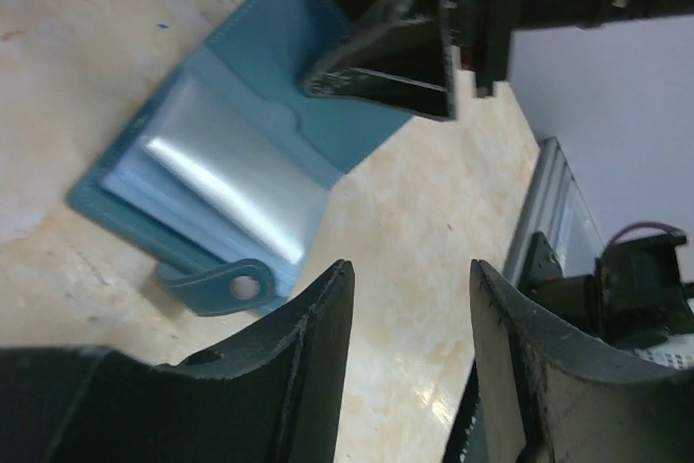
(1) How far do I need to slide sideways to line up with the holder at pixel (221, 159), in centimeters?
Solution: left 8.6
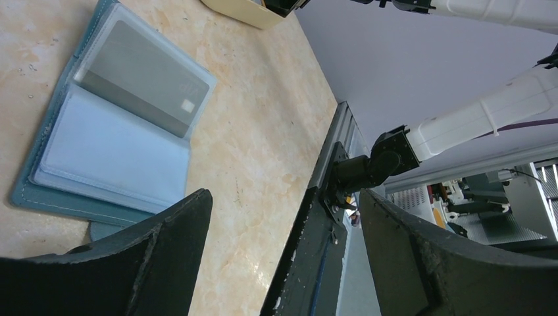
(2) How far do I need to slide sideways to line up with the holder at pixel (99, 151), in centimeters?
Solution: left 11.7
